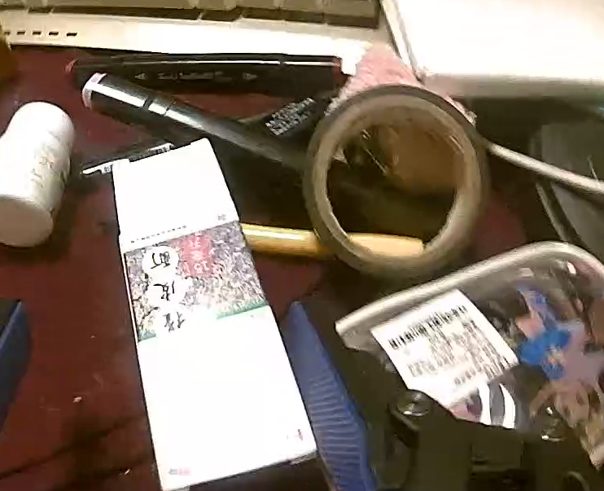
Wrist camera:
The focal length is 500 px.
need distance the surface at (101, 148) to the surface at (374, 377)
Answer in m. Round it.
The surface at (101, 148) and the surface at (374, 377) sit about 0.17 metres from each other.

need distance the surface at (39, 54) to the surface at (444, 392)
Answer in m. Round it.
The surface at (39, 54) and the surface at (444, 392) sit about 0.28 metres from each other.

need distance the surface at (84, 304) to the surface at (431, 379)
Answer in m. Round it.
The surface at (84, 304) and the surface at (431, 379) sit about 0.12 metres from each other.

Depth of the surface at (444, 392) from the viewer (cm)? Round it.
In camera coordinates, the surface at (444, 392) has a depth of 12 centimetres.

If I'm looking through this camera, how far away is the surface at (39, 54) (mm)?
Relative to the camera, the surface at (39, 54) sits at a depth of 258 millimetres.

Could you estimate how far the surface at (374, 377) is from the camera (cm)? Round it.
The depth of the surface at (374, 377) is 10 centimetres.

